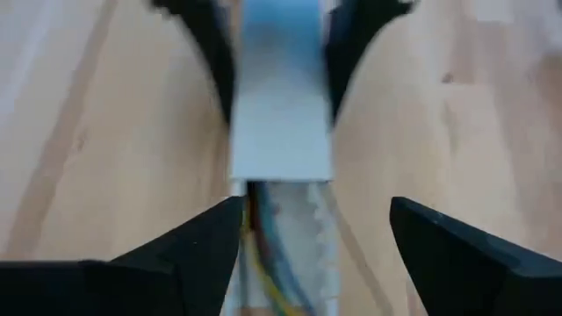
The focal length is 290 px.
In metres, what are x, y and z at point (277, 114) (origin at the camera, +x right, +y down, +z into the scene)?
(-0.003, -0.024, 0.148)

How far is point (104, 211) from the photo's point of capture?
17.0 cm

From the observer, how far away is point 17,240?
0.526 feet

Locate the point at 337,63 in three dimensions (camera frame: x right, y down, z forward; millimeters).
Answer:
(28, -50, 144)

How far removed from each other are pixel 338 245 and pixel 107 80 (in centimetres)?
19.6

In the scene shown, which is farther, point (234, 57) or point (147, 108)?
point (147, 108)

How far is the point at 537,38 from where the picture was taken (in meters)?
0.253

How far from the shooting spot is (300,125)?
0.478 feet

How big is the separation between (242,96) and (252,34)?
0.041 meters

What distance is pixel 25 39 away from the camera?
0.207m

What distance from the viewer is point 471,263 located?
0.199 ft

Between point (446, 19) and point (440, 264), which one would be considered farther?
point (446, 19)

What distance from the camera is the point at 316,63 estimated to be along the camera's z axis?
6.27 inches

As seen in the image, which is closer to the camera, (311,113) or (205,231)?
(205,231)

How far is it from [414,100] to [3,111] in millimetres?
287

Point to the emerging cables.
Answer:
[262,254]

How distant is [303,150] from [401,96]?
0.121 metres

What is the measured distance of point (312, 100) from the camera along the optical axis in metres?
0.151
